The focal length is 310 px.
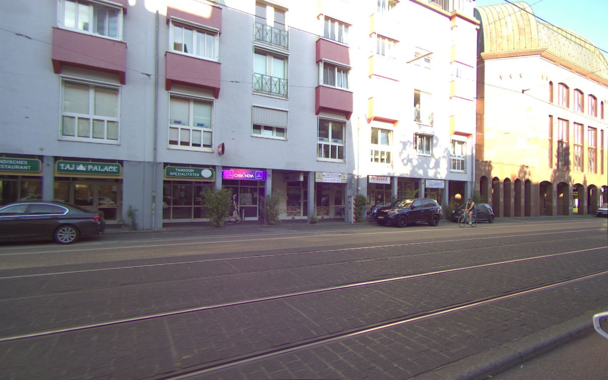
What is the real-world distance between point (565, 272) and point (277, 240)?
310 inches

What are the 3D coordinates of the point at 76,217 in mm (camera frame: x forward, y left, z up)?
(11133, 8200, -857)

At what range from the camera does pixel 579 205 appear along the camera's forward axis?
121 ft

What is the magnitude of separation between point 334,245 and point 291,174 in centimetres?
1107

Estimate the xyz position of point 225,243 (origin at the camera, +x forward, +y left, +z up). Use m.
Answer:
(10.08, 2.62, -1.60)

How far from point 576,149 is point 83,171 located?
159 feet

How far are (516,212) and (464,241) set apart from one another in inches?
996

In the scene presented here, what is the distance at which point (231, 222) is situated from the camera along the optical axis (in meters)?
17.3

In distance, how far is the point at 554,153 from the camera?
3454cm

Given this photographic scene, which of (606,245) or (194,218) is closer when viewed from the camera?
(606,245)

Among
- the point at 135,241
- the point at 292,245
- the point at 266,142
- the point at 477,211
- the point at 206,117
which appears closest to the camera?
the point at 292,245

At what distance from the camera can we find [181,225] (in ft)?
51.2

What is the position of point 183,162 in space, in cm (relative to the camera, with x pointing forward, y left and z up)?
(1569, 619, 143)

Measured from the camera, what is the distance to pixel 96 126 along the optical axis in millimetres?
13863

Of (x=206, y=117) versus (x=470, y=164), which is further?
(x=470, y=164)

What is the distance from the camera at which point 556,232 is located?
13529 mm

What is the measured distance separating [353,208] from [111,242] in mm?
13322

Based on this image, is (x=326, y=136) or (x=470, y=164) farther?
(x=470, y=164)

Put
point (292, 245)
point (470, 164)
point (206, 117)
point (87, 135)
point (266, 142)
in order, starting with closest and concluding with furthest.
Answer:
point (292, 245)
point (87, 135)
point (206, 117)
point (266, 142)
point (470, 164)

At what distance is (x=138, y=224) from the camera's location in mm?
14407

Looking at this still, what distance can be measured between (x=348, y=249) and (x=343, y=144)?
12.6m

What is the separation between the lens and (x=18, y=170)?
12467mm

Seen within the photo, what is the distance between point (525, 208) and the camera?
31.4 m
